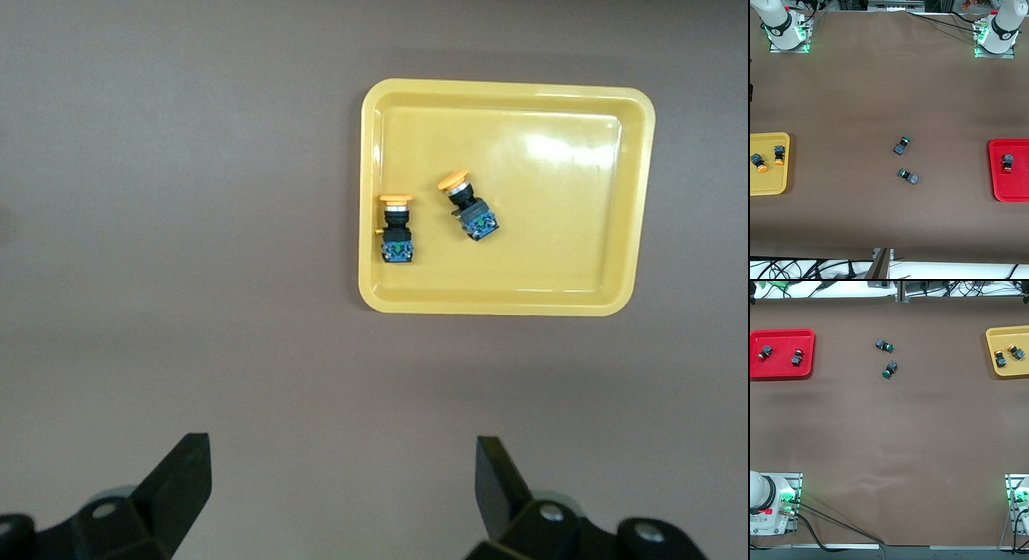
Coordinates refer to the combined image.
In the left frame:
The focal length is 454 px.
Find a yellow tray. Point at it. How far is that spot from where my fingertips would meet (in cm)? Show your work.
Where the fingertips would meet: at (347, 446), depth: about 16.4 cm
Yellow tray: at (503, 300), depth: about 56.0 cm
Forward = object depth - fingertip depth = 56.0 - 16.4 = 39.6 cm
Right of the fingertips: about 16.8 cm
Down from the fingertips: about -3.7 cm
Total distance = sqrt(forward^2 + right^2 + down^2) = sqrt(39.6^2 + 16.8^2 + (-3.7)^2) = 43.2 cm
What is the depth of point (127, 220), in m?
0.539
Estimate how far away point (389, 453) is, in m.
0.609
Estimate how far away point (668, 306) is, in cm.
58.2
